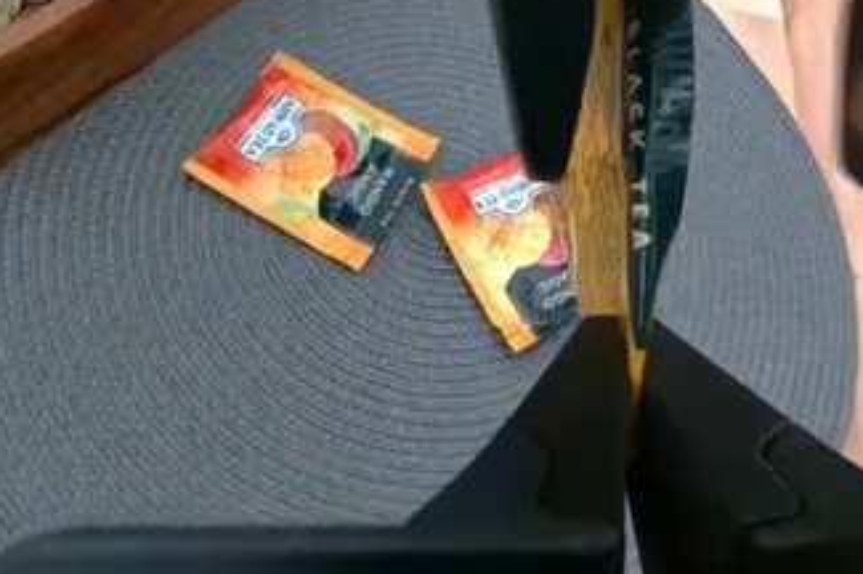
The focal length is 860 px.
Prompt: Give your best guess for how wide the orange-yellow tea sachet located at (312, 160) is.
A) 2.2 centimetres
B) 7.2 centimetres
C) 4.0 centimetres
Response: B

